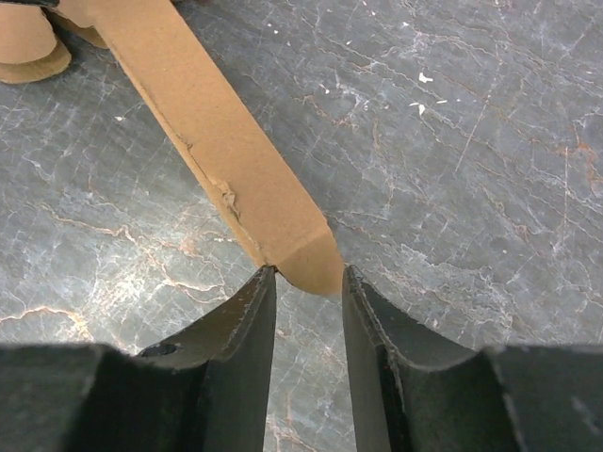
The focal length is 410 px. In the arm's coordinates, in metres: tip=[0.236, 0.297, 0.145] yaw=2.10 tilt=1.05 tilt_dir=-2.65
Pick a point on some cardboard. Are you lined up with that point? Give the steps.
Cardboard: at (271, 214)
Spot straight below the gripper: (308, 273)
Offset right in the image ≈ -0.013 m
Offset up in the image ≈ 0.021 m
Image right, in the arm's axes = (cos(yaw), sin(yaw)) = (cos(2.10), sin(2.10)) = (-0.505, 0.863)
Image up, in the arm's axes = (-sin(yaw), cos(yaw)) = (-0.863, -0.505)
Move = offset right * image right + offset up * image up = -0.013 * (-0.505, 0.863) + 0.021 * (-0.863, -0.505) = (-0.012, -0.022) m
Target = tip + move = (0.236, 0.297) + (-0.012, -0.022) = (0.224, 0.275) m
Length of the move = sqrt((-0.012)^2 + (-0.022)^2) = 0.025 m
Lined up (within 0.02 m)? 0.025 >= 0.02, so no
